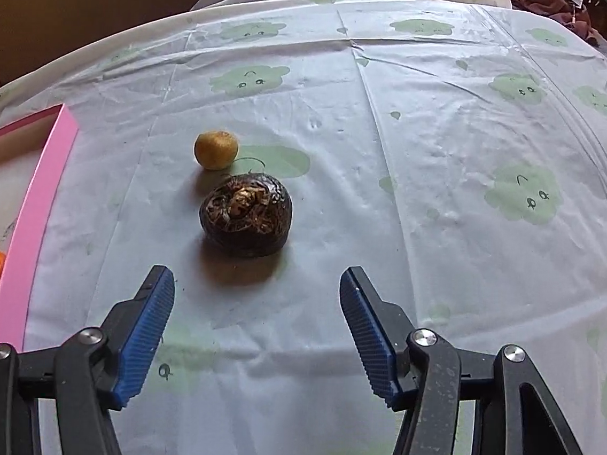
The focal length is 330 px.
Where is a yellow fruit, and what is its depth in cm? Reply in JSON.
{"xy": [216, 150], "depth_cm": 19.3}
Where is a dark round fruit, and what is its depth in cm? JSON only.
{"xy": [246, 214], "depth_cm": 15.4}
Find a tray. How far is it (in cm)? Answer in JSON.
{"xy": [40, 206], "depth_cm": 20.0}
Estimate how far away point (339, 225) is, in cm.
16.6
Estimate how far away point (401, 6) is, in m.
0.316
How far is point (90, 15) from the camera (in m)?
1.082
